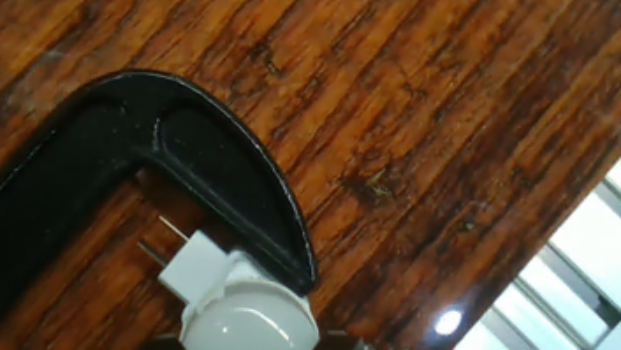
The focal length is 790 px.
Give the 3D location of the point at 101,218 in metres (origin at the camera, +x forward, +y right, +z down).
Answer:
(0.362, -0.096, 0.020)

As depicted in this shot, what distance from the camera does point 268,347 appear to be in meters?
0.231

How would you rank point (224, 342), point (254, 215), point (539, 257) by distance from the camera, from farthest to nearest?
point (539, 257)
point (254, 215)
point (224, 342)

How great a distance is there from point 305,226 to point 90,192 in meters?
0.097

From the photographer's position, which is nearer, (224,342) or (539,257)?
(224,342)

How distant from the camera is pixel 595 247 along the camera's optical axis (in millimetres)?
378

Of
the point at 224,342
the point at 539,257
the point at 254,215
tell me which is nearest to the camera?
the point at 224,342

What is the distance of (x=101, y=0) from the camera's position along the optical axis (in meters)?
0.358

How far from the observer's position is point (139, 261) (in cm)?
36.5

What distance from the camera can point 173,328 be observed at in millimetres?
367

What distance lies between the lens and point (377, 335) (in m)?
0.373

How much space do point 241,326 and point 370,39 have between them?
0.179m

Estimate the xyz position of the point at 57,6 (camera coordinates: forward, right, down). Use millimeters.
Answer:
(358, -117, -78)

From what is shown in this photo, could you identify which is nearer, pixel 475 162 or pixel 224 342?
pixel 224 342

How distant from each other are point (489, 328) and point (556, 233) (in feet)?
0.176

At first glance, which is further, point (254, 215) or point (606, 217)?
point (606, 217)

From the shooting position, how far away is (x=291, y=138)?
0.367m

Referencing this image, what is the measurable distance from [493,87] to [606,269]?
0.324ft

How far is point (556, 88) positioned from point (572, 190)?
0.048 m

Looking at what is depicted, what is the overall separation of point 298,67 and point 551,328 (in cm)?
16.7

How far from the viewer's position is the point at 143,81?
13.86 inches

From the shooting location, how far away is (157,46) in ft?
1.183

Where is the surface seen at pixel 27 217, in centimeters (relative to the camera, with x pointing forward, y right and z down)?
(35.1, -12.7, 1.9)
